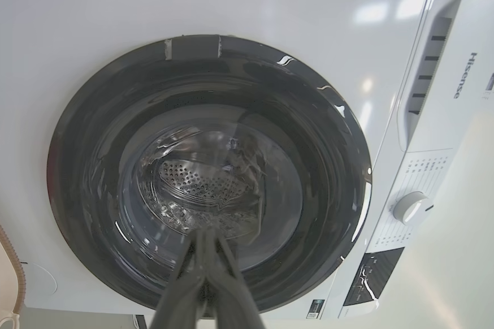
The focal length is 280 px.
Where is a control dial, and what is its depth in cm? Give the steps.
Location: (414, 207)
Endpoints: (402, 221), (423, 194)
Size in the image = √((423 − 402)² + (221 − 194)²) = 34 px
True size ≈ 5.0 cm
Distance from the camera = focal length × true size / size in the image = 280 × 5.0 / 34 = 41.2 cm
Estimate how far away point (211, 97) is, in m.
0.346
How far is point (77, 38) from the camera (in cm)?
32.6
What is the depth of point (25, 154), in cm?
42.2
